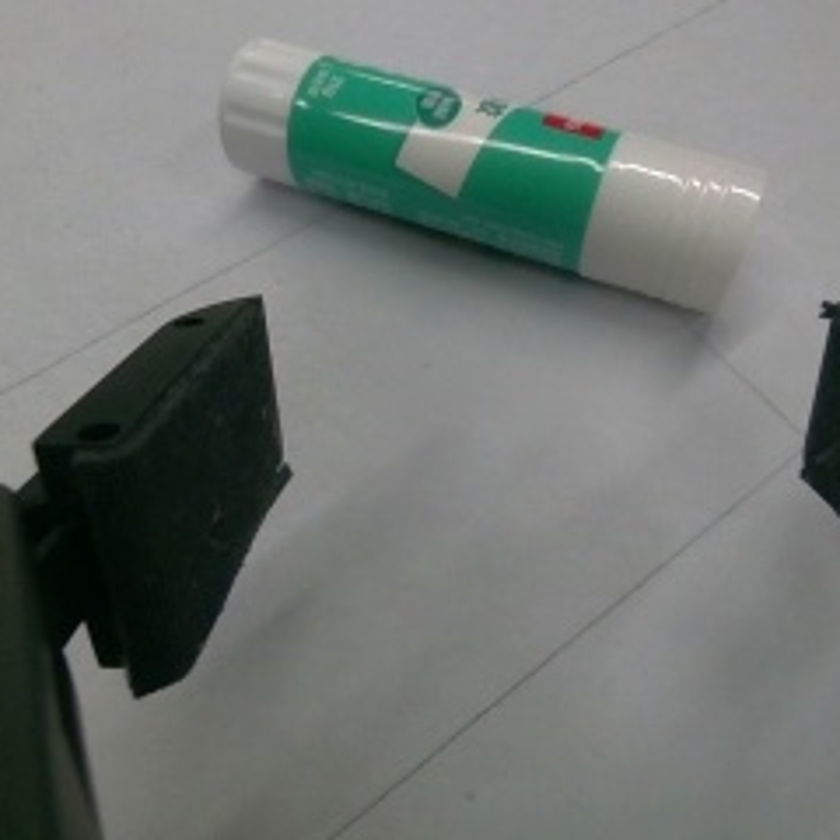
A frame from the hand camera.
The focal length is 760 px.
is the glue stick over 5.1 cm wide Nope
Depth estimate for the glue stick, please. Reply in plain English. I'd estimate 12.6 cm.
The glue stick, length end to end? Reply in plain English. I'd put the glue stick at 9.5 cm.
